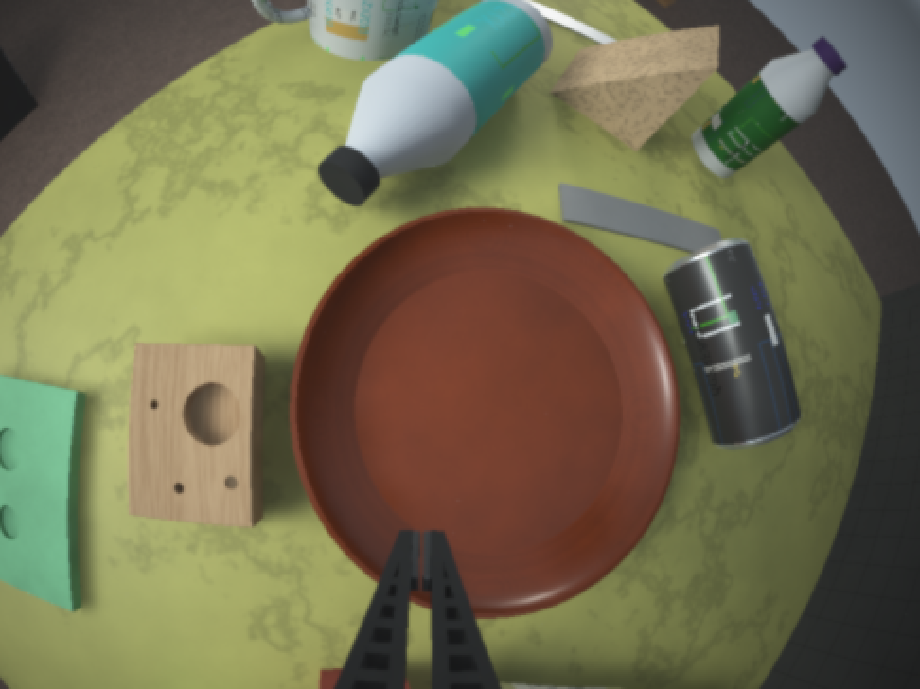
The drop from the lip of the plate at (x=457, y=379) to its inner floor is 20 mm.
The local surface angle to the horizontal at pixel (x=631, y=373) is 29 degrees.
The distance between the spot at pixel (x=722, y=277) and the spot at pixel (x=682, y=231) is 87 mm.
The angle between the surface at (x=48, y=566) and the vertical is 90 degrees.
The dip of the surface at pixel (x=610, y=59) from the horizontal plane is 52 degrees.
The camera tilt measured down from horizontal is 70 degrees.
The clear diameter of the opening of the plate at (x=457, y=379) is 205 mm.
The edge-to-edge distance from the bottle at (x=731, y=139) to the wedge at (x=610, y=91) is 49 mm.
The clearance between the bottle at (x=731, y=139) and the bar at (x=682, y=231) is 70 mm.
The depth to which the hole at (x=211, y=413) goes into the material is 10 mm.
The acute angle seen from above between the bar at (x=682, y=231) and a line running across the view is 1 degree.
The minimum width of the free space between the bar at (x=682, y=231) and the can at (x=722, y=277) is 16 mm.
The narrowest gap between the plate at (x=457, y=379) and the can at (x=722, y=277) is 21 mm.
